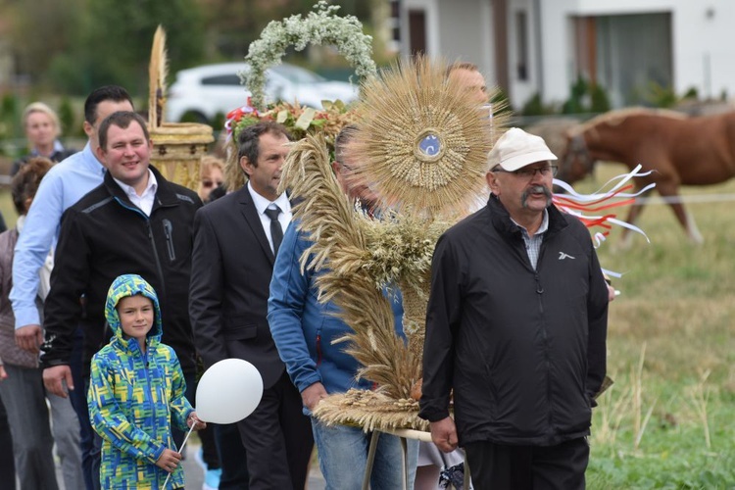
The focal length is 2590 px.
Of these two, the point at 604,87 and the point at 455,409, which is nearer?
the point at 455,409

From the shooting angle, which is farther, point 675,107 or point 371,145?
point 675,107

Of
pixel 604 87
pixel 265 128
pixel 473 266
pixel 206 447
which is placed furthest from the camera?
pixel 604 87

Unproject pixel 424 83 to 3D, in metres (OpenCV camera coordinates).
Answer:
(0.21, -0.60, 9.73)

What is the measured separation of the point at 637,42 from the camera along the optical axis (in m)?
78.6

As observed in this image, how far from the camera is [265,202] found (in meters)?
12.0

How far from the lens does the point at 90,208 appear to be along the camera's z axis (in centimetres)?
1234

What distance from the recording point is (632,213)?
117 feet

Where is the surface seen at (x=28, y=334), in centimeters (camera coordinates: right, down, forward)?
(-167, 44, 1277)

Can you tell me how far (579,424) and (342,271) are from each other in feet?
4.16

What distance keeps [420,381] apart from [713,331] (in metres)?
13.8

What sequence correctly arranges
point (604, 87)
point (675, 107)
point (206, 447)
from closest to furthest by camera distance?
1. point (206, 447)
2. point (675, 107)
3. point (604, 87)

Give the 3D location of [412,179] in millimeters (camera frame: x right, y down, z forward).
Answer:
(168, -245, 9758)

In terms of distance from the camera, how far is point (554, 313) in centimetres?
889

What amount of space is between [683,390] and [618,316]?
608cm

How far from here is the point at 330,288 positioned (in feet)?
33.2

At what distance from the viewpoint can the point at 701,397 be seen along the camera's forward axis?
60.1ft

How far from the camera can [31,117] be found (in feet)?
69.2

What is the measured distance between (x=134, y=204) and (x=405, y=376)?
2.87 metres

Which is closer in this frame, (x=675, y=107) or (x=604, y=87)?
(x=675, y=107)

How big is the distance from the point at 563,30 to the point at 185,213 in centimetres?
6450

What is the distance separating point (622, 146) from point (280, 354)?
1088 inches

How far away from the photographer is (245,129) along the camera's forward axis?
12.1 meters
